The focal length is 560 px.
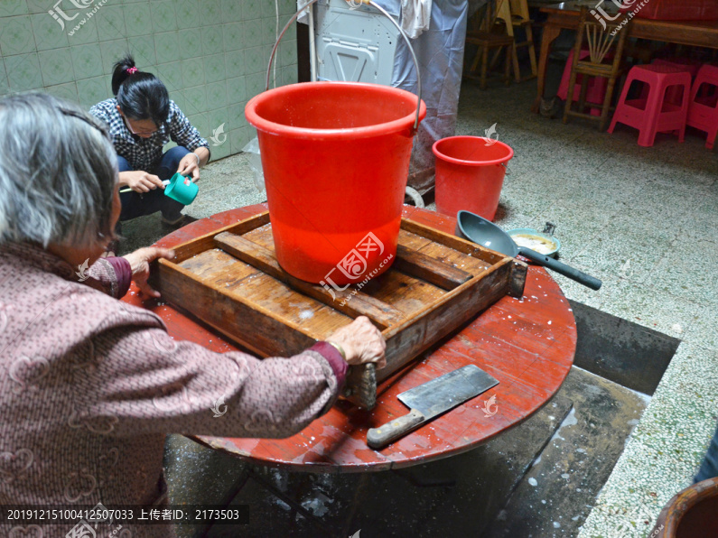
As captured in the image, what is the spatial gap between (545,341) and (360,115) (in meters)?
0.89

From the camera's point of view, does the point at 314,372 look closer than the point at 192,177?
Yes

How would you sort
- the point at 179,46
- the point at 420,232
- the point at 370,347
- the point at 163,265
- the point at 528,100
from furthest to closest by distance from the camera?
the point at 528,100
the point at 179,46
the point at 420,232
the point at 163,265
the point at 370,347

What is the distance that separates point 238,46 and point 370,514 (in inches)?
157

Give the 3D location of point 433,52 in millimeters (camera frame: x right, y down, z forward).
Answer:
(500, -1460, 3753)

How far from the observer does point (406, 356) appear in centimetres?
141

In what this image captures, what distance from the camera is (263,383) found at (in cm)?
107

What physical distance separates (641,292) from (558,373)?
1.99 meters

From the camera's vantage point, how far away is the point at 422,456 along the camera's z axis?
120 centimetres

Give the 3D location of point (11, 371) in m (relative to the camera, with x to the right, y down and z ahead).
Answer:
(-0.57, 0.17, 0.91)

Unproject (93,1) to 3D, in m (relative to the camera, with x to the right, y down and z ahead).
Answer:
(-1.77, -1.78, 3.69)

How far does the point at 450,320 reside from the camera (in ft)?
5.00

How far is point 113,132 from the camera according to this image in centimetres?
315

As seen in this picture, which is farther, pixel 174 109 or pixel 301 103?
pixel 174 109

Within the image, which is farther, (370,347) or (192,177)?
(192,177)

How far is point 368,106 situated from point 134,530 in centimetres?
131

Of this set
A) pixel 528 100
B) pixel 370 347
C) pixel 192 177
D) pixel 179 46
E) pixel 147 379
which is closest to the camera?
pixel 147 379

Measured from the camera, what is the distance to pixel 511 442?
2351mm

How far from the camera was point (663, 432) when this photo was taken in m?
2.18

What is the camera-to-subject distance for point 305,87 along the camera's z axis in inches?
67.9

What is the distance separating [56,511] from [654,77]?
18.6ft

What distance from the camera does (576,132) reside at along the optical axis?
5759mm

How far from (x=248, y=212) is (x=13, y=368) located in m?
1.36
